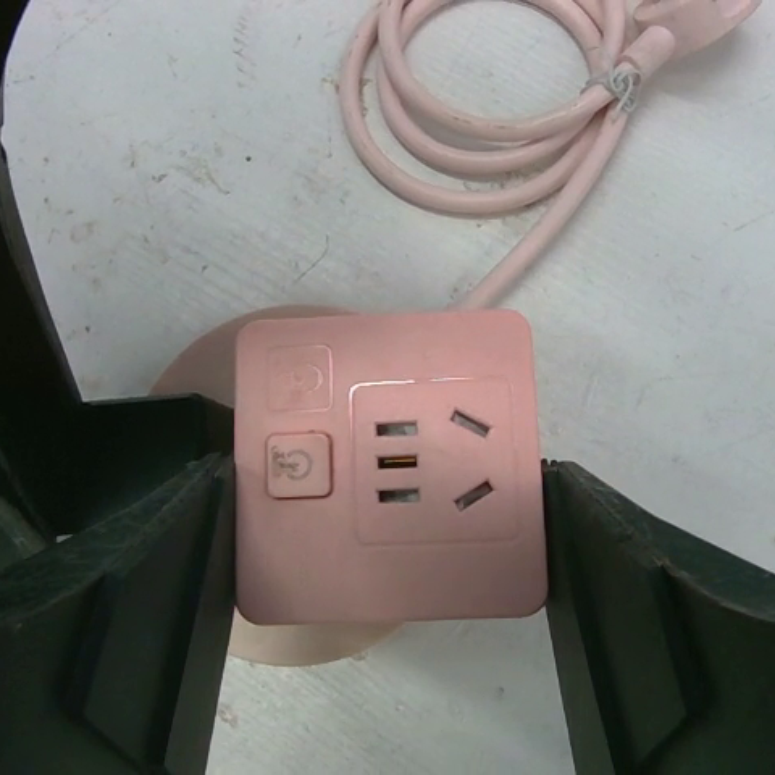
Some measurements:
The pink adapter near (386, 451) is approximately 5.7 cm in width.
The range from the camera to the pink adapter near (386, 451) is 13.4 cm.
